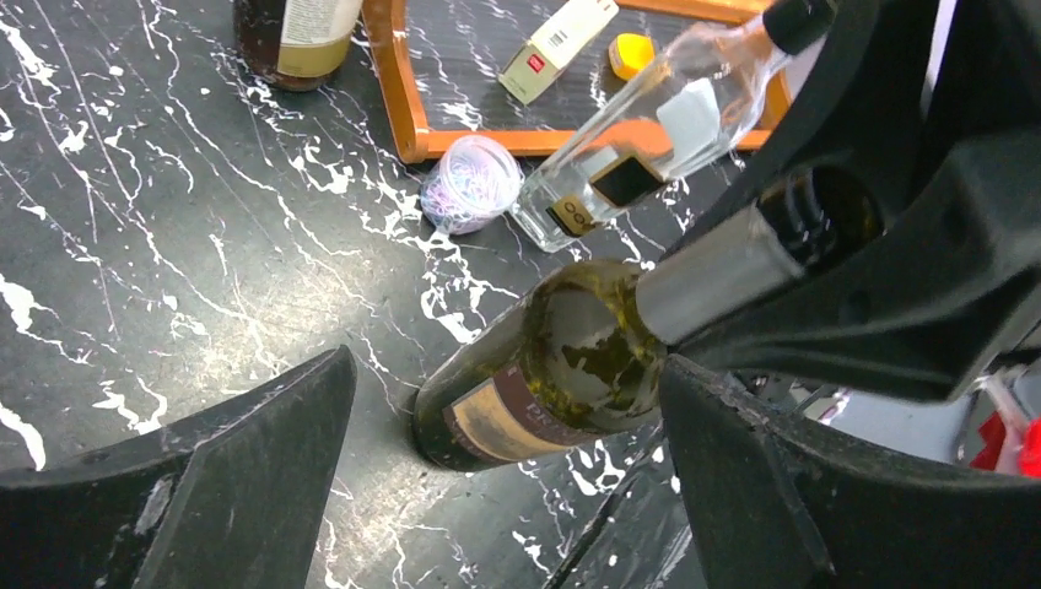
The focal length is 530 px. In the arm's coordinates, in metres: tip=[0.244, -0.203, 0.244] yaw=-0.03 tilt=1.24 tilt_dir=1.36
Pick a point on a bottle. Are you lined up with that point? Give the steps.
Bottle: pixel (684, 111)
Spot straight below the gripper: (335, 423)
Gap right in the picture ~ 0.129 m
Gap up in the picture ~ 0.159 m
Picture right, in the arm's axes = (cos(yaw), sin(yaw)) = (cos(-0.03), sin(-0.03)) = (1.000, -0.030)
Picture up, in the arm's axes = (-sin(yaw), cos(yaw)) = (0.030, 1.000)
Move = gap right * picture right + gap up * picture up = 0.129 * (1.000, -0.030) + 0.159 * (0.030, 1.000) = (0.134, 0.155) m
Target = tip + move = (0.244, -0.203) + (0.134, 0.155) = (0.378, -0.048) m
Length of the move = sqrt(0.134**2 + 0.155**2) = 0.205 m
Lined up (within 0.02 m)? 0.205 >= 0.02, so no
